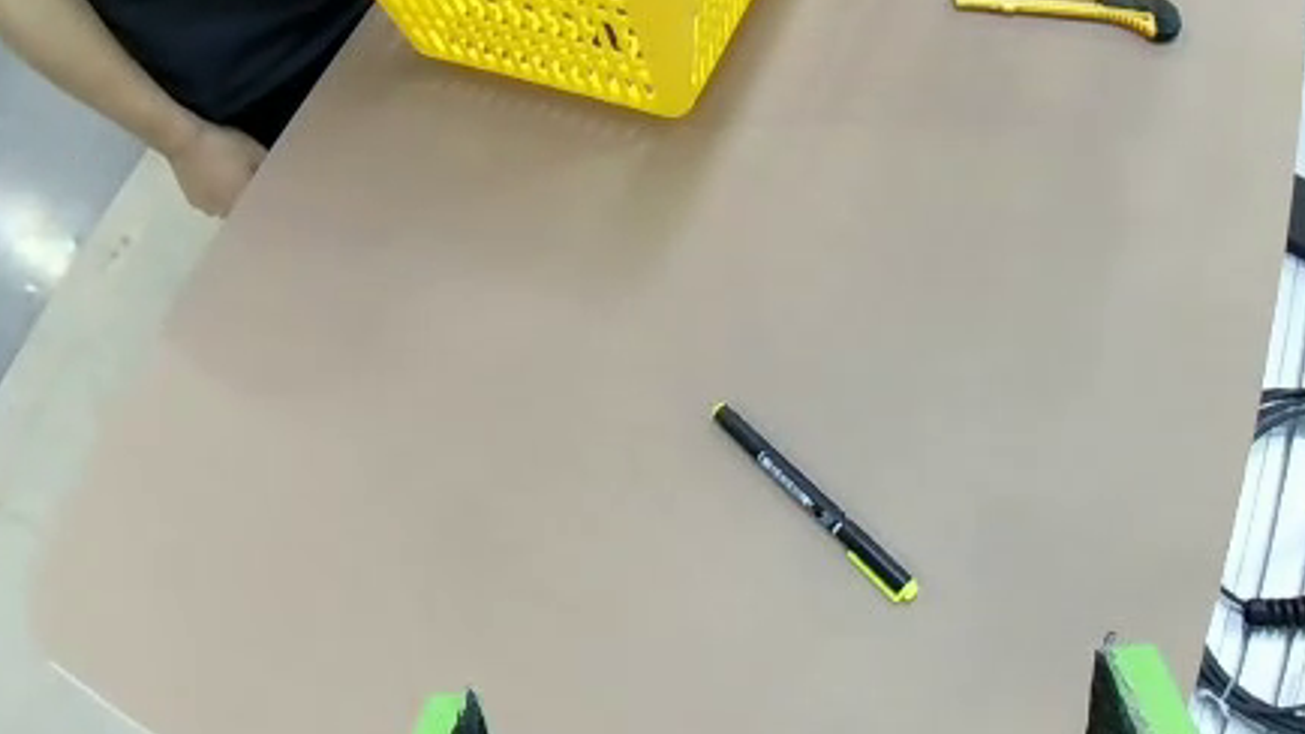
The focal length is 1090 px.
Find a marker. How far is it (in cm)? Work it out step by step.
Pixel: (894, 582)
Endpoints: (717, 406), (909, 598)
Apparent size = sqrt((909 - 717)^2 + (598 - 406)^2) = 272 px
True size ≈ 13.2 cm
Depth = focal length * true size / apparent size = 1090 * 13.2 / 272 = 52.9 cm
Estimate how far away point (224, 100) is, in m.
0.820
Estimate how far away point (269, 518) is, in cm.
53.7
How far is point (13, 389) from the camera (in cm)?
160.6
